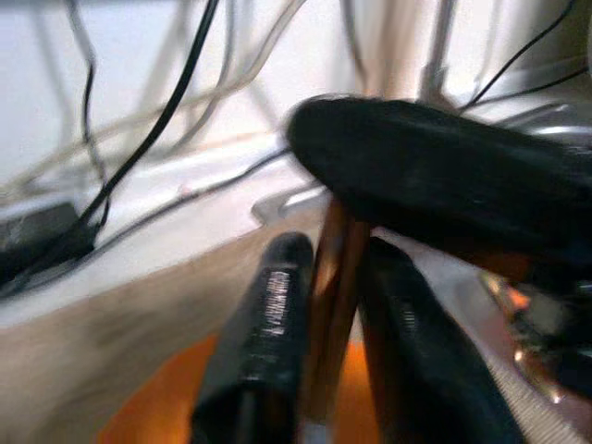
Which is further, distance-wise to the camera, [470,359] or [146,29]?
[146,29]

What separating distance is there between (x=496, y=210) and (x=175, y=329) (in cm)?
21.9

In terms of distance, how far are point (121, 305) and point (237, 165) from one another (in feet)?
0.659

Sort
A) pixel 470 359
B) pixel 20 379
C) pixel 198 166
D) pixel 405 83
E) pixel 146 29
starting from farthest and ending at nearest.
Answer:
pixel 405 83, pixel 198 166, pixel 146 29, pixel 20 379, pixel 470 359

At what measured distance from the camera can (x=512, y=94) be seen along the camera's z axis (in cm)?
60.7

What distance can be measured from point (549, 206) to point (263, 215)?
29.7cm

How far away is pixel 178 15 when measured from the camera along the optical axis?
32.3 cm

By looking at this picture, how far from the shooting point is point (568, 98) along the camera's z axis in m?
0.586

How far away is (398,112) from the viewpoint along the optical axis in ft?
0.252

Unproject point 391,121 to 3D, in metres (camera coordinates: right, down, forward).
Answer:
(0.018, -0.021, 0.075)

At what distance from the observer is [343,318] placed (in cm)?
9.5

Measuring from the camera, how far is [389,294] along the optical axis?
7.4 centimetres

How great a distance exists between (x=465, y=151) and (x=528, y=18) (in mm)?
667

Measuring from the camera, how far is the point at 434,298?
0.074 metres

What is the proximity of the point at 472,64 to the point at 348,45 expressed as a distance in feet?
0.785

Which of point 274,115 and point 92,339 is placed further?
point 274,115

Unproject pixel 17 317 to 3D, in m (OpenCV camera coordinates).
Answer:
(-0.198, 0.065, 0.260)

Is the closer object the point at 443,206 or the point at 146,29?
the point at 443,206

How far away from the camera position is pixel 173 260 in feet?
1.008

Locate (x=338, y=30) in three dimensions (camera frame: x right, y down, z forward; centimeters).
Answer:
(4.1, -21.5, 41.4)

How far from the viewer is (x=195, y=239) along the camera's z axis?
329 millimetres

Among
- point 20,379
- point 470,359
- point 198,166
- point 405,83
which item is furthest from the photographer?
point 405,83

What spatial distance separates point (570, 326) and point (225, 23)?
35.7 cm
